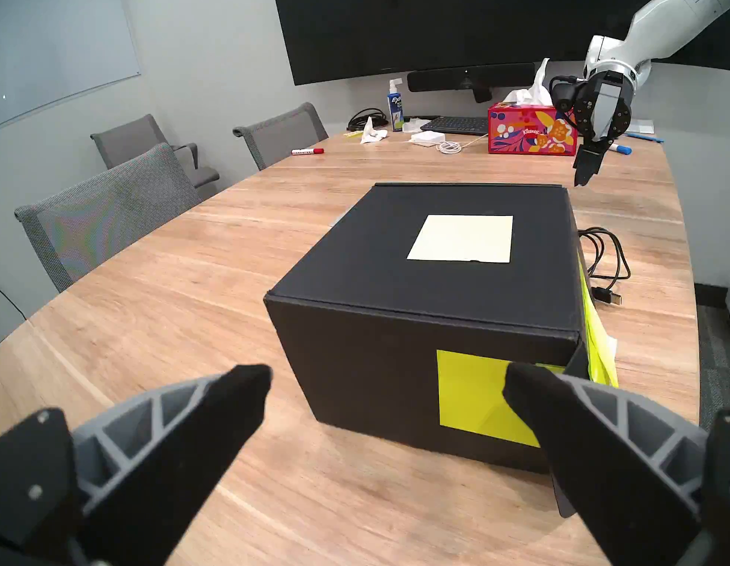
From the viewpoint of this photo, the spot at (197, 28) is 180 cm away.
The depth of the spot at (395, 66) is 130 cm.
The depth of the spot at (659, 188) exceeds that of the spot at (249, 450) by 29 cm.
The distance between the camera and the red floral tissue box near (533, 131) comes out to 86 cm.
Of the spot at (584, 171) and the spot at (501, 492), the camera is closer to the spot at (501, 492).
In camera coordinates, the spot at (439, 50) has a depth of 119 cm.
